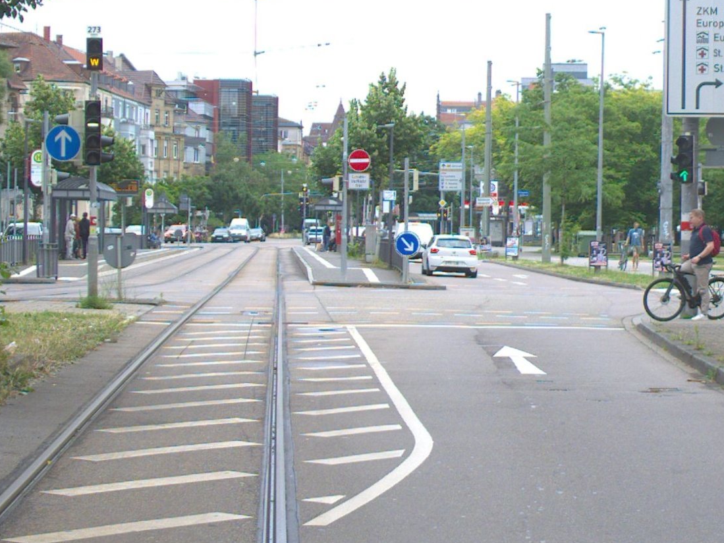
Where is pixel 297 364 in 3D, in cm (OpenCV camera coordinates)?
(-68, 97, 2374)

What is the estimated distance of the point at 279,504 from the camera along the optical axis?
12331mm

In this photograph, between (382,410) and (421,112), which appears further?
(421,112)

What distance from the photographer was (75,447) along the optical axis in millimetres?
15182

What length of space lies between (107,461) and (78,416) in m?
3.19

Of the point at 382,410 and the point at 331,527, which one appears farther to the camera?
the point at 382,410

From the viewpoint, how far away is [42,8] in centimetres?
1909

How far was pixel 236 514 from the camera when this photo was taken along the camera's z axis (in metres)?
11.8

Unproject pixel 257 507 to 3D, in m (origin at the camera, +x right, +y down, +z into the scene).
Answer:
(-0.56, 1.24, 12.04)

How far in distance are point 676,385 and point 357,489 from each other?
914 cm

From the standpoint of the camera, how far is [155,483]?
13219 mm

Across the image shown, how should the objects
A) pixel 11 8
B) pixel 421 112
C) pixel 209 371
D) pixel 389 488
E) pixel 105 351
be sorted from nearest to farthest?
1. pixel 389 488
2. pixel 11 8
3. pixel 209 371
4. pixel 105 351
5. pixel 421 112

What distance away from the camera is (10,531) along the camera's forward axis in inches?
440

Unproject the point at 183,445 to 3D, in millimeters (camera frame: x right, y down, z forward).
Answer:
(-1199, 1158, 15224)

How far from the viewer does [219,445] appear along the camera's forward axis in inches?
598

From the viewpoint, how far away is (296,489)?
13.0m

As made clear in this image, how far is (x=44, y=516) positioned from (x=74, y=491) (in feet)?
3.64

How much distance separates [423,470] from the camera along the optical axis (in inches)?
547

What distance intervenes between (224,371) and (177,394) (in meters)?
2.75

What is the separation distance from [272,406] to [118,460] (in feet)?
13.5

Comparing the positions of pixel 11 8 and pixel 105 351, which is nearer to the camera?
pixel 11 8

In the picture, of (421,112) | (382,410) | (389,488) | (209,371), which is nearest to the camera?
(389,488)

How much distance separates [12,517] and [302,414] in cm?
626
